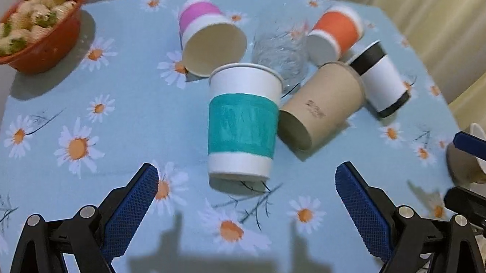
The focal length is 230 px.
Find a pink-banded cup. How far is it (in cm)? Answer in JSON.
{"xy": [208, 35], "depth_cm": 22.2}
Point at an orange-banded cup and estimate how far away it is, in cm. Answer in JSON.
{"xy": [337, 33], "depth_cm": 28.2}
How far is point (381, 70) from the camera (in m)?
0.256
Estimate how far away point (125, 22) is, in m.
0.295
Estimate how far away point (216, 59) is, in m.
0.252
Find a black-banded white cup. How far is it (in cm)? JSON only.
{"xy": [381, 82], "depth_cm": 25.8}
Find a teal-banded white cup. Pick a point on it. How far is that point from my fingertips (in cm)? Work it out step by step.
Where the fingertips would meet: pixel (248, 162), depth ~ 13.1 cm
Teal-banded white cup: pixel (243, 125), depth ~ 17.6 cm
Forward = object depth - fingertip depth = 17.6 - 13.1 = 4.5 cm
Right of the fingertips ~ -0.5 cm
Down from the fingertips ~ -1.7 cm
Distance = sqrt(forward**2 + right**2 + down**2) = sqrt(4.5**2 + (-0.5)**2 + (-1.7)**2) = 4.8 cm
